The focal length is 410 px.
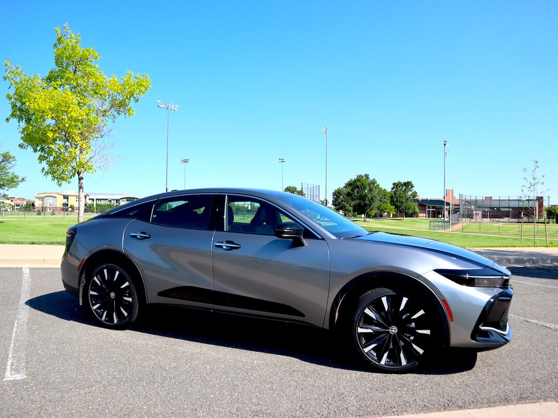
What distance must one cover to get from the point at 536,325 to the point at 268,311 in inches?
140

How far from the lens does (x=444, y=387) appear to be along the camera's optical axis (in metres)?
3.21

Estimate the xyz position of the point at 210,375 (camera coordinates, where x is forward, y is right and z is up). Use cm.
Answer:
(337, -56, -137)

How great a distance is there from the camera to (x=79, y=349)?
3925mm

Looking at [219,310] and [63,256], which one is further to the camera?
[63,256]

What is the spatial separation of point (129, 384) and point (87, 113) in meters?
15.0

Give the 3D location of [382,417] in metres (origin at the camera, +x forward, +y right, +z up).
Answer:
(2.69, 0.67, -1.36)

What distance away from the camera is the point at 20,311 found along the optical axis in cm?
533

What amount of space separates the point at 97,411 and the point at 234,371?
112cm

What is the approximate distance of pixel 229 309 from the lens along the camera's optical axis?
3972 millimetres

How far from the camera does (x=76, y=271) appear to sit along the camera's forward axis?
477cm

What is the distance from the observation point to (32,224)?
3145 cm

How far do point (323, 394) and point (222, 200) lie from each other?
2.18 m

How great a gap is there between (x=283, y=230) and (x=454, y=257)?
4.84ft

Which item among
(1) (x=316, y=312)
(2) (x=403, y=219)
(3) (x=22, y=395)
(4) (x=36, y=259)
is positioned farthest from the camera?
(2) (x=403, y=219)

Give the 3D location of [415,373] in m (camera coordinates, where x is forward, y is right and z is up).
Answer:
(3.49, 1.15, -1.39)

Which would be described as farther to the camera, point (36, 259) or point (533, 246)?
point (533, 246)

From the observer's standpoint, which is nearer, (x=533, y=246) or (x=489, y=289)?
(x=489, y=289)

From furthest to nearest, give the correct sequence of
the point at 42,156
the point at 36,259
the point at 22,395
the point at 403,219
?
the point at 403,219 → the point at 42,156 → the point at 36,259 → the point at 22,395

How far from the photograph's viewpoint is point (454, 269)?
11.2 ft

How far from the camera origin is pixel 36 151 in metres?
15.9

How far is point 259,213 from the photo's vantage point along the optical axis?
420 centimetres

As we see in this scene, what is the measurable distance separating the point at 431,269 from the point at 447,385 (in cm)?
91
